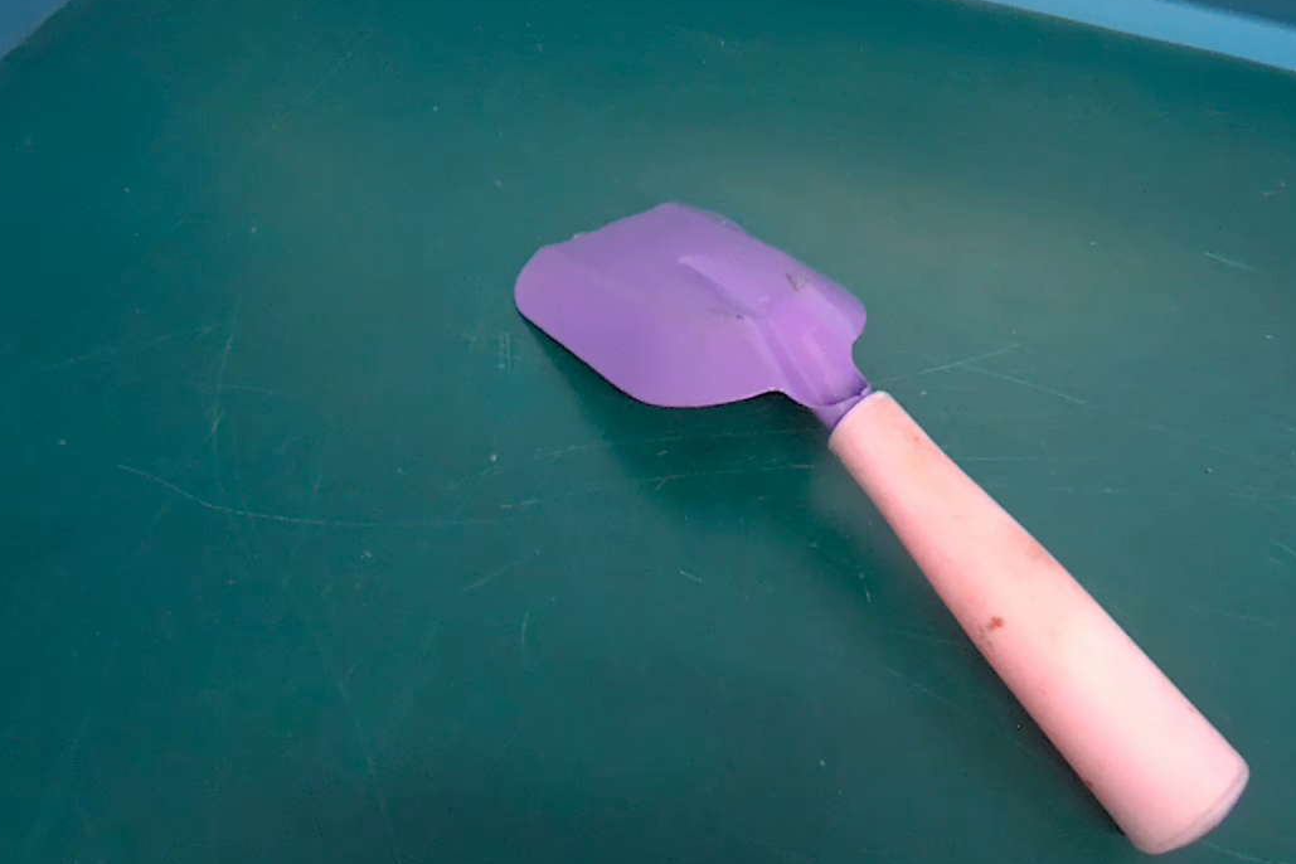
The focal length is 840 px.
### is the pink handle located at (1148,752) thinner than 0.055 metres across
yes

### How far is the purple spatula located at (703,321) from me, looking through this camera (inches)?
7.8 inches

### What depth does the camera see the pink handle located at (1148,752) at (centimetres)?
15.5 centimetres

